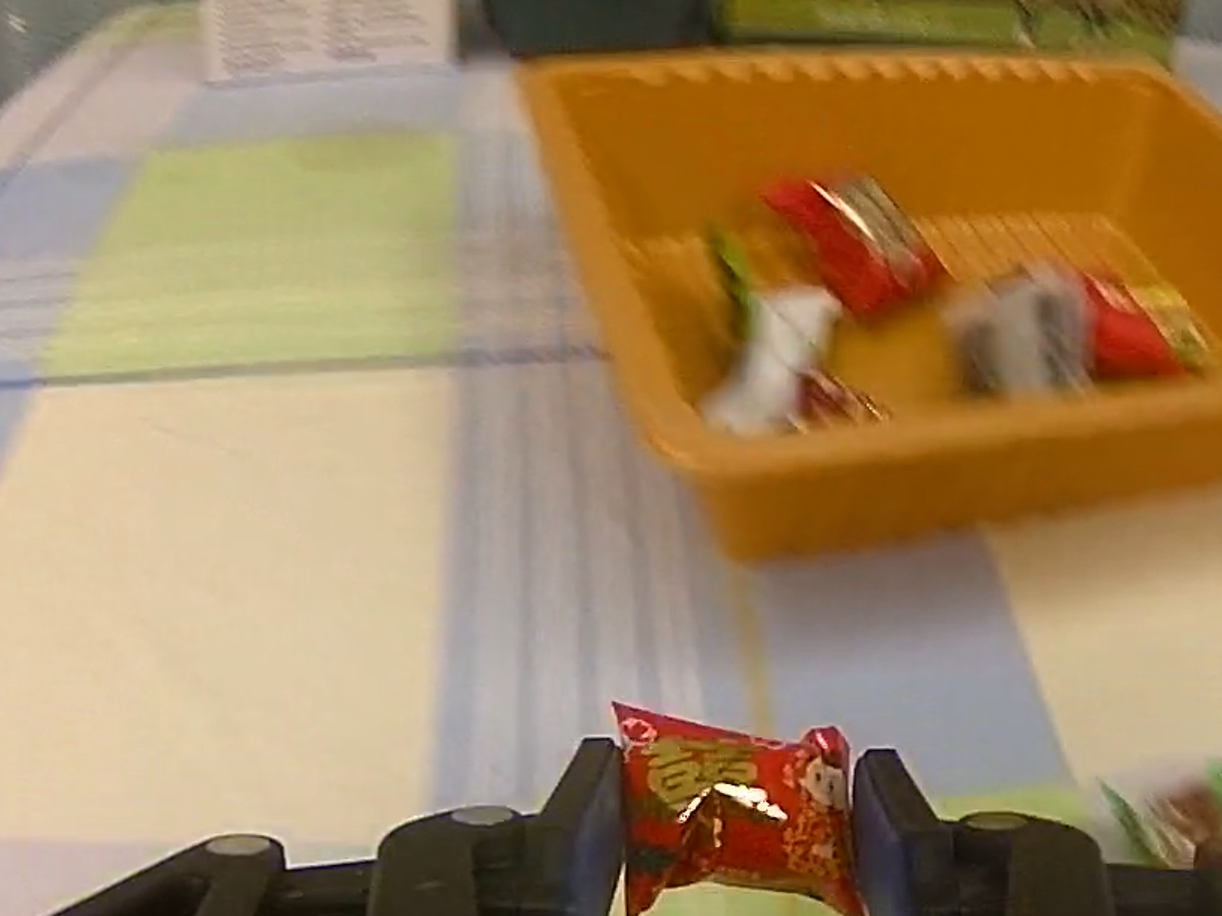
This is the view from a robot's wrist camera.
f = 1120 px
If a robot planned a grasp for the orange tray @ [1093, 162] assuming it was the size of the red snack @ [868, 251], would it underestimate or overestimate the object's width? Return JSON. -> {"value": "underestimate"}
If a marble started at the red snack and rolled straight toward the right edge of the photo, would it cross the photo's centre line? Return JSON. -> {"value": "no"}
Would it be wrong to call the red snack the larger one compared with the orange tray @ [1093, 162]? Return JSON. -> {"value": "yes"}
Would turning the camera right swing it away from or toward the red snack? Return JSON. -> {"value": "toward"}
